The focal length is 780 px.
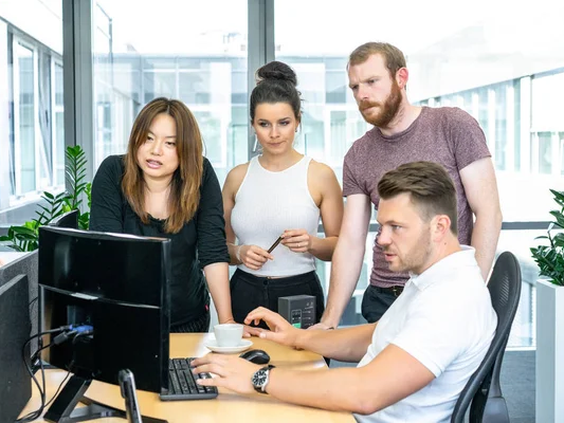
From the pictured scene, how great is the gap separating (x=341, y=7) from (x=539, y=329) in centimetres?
240

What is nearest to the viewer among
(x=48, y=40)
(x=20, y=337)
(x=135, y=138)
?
(x=20, y=337)

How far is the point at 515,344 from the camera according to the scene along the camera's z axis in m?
5.26

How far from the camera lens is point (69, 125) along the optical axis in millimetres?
4945

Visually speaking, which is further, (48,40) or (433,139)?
(48,40)

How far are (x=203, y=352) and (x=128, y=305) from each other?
0.68m

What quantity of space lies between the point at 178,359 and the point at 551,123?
3704mm

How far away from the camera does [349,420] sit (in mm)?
1795

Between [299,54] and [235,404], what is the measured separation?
11.3 ft

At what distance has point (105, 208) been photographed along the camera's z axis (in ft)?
8.37

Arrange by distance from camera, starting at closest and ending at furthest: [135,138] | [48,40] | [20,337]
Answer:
[20,337], [135,138], [48,40]

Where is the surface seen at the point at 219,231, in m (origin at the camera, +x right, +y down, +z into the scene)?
(-0.21, 0.07, 2.62)

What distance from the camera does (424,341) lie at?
5.96 ft

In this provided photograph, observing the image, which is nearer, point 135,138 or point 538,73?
point 135,138

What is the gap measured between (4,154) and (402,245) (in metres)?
3.57

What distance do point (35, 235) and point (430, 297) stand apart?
2.48 meters

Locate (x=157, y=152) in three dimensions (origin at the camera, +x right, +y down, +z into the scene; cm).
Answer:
(-40, -19, 249)

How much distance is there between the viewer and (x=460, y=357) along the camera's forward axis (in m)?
1.90

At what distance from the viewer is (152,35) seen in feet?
16.3

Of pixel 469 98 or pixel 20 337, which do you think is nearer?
pixel 20 337

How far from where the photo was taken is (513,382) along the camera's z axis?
183 inches

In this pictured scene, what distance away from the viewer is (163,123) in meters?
2.51

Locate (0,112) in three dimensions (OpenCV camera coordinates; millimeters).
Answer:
(-1755, -617, 4871)
